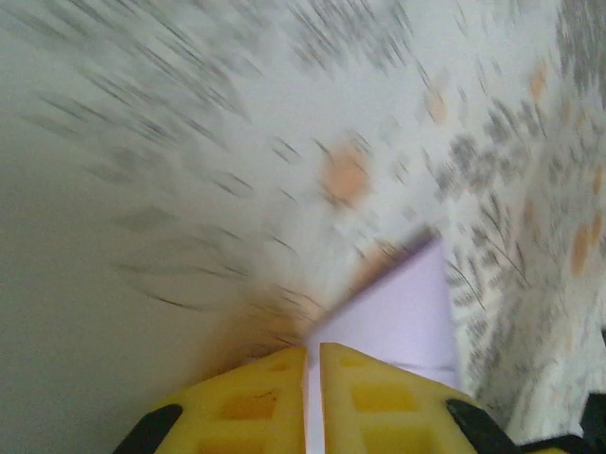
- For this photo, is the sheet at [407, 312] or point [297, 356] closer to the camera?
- point [297, 356]
